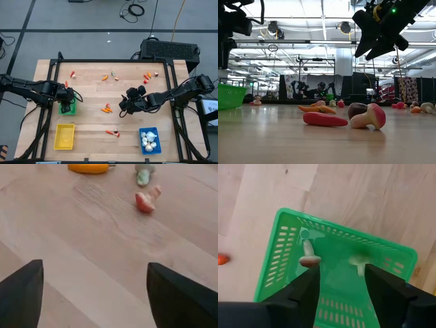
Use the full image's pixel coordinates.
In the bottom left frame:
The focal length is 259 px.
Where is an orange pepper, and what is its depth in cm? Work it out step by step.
Pixel: (89, 166)
Edge pixels: (68, 169), (115, 165)
Size in pixels = sqrt((115 - 68)^2 + (169 - 165)^2) = 47 px
True size: about 6.6 cm
Distance from the camera = focal length * true size / size in pixels = 259 * 6.6 / 47 = 36.4 cm
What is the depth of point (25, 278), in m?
0.085
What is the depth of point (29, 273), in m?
0.089
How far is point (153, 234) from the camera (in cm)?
29.5
